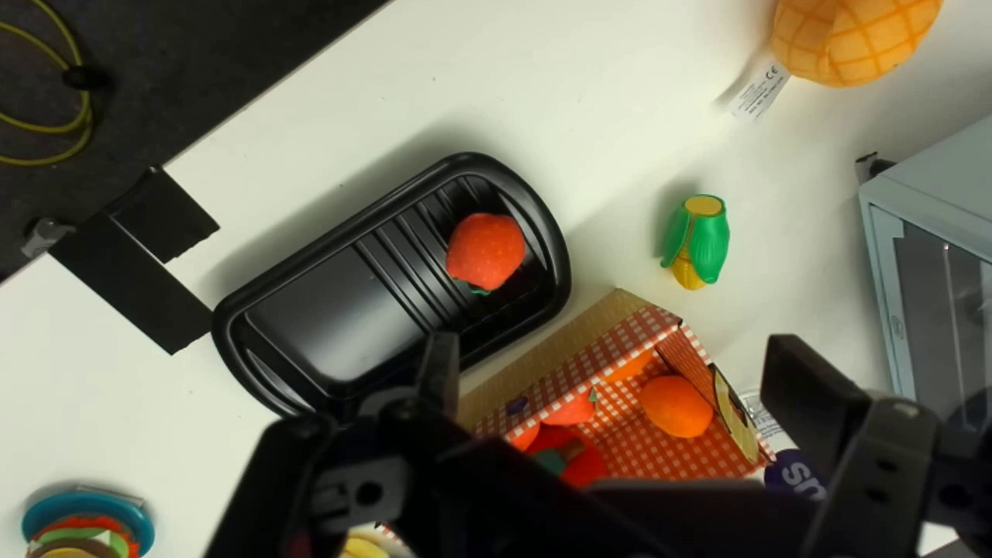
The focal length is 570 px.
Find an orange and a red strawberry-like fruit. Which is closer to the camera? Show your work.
Orange: pixel (676, 406), depth ≈ 47.0 cm
Red strawberry-like fruit: pixel (487, 250), depth ≈ 37.7 cm
Compare the depths: 37.7 < 47.0
Closer: red strawberry-like fruit
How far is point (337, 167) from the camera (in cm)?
38.2
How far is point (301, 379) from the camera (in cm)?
44.9
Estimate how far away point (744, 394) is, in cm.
55.4
